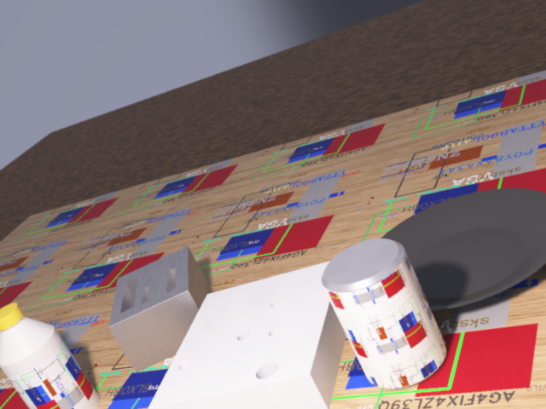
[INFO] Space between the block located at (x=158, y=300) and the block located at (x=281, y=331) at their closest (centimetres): 0.4
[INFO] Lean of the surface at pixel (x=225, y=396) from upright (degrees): 1
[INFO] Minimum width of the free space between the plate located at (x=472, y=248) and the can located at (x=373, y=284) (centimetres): 0.4
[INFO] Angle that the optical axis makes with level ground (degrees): 21
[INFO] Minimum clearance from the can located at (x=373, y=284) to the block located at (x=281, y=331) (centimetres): 3.0
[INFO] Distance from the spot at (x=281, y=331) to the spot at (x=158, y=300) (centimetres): 18.6
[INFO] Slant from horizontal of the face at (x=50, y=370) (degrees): 90
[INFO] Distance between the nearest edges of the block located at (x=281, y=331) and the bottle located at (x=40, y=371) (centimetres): 12.5
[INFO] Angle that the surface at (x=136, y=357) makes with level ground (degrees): 90
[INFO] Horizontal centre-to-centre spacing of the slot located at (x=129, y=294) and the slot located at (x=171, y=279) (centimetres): 5.6
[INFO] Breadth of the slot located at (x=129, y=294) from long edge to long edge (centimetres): 1.7
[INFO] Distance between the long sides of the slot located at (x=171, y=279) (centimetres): 1.1
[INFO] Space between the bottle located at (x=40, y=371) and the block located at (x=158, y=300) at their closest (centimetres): 4.8
